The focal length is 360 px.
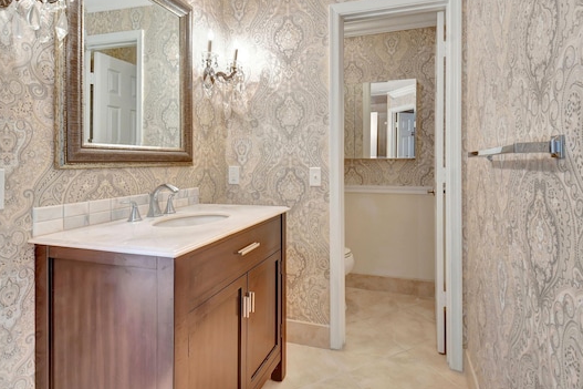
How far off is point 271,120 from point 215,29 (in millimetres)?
678

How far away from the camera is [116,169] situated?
1.65 metres

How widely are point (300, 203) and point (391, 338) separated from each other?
1085 millimetres

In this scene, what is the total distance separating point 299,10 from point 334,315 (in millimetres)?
1906

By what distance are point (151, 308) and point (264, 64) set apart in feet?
5.72

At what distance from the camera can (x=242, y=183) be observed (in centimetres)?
245

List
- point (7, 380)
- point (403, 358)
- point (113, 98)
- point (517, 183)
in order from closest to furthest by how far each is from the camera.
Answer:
point (517, 183), point (7, 380), point (113, 98), point (403, 358)

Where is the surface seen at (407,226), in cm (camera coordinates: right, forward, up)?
(104, 318, -28)

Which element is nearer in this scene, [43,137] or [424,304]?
[43,137]

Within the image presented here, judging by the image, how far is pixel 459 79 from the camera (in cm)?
196

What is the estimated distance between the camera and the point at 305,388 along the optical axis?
6.13 ft

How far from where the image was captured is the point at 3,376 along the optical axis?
47.3 inches

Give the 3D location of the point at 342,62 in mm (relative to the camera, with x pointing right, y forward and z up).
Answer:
(319, 2242, 818)

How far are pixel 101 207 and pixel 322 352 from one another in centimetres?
150

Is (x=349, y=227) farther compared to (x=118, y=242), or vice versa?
(x=349, y=227)

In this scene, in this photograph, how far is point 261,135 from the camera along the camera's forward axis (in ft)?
7.85

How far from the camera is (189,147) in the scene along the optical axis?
211cm

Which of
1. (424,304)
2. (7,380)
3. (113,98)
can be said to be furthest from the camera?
(424,304)

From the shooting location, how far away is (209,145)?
232 centimetres

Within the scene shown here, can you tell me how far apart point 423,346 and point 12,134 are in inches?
91.8

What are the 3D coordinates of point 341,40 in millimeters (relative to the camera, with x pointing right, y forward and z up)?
(312, 2245, 956)

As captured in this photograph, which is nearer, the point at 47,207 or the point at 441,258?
the point at 47,207

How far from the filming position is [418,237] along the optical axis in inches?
124
